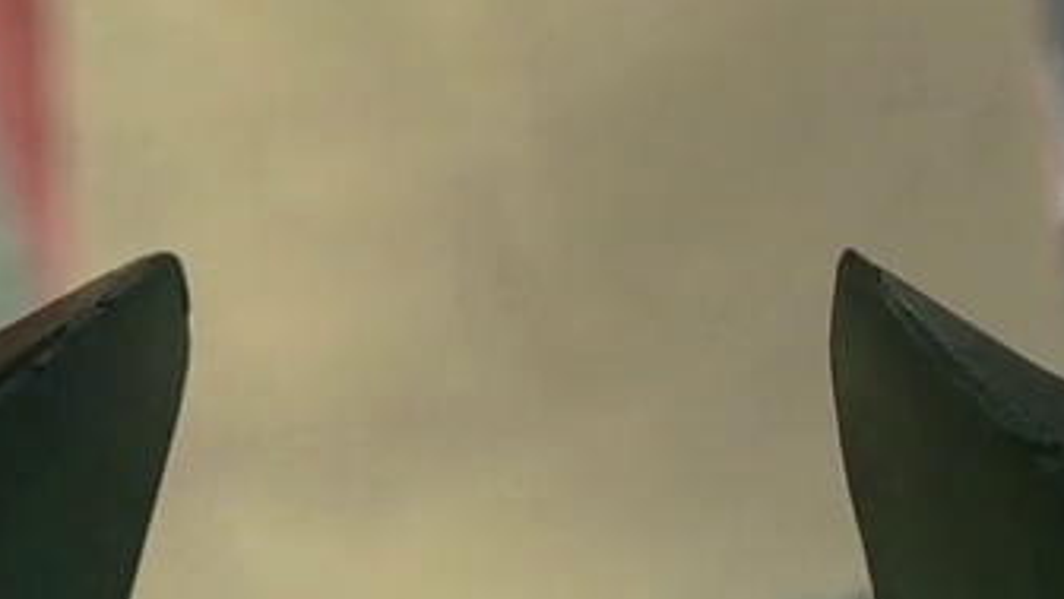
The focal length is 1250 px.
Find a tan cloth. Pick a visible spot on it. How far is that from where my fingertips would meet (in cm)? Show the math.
Where the fingertips would meet: at (502, 291), depth ≈ 14.9 cm
Tan cloth: at (517, 17), depth ≈ 28.6 cm
Ahead = object depth − fingertip depth = 28.6 − 14.9 = 13.7 cm
Right of the fingertips ≈ -0.1 cm
Down from the fingertips ≈ -4.6 cm
Distance = √(ahead² + right² + down²) = √(13.7² + (-0.1)² + (-4.6)²) = 14.5 cm
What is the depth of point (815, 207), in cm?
30.1
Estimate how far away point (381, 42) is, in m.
0.281
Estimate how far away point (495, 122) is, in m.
0.283
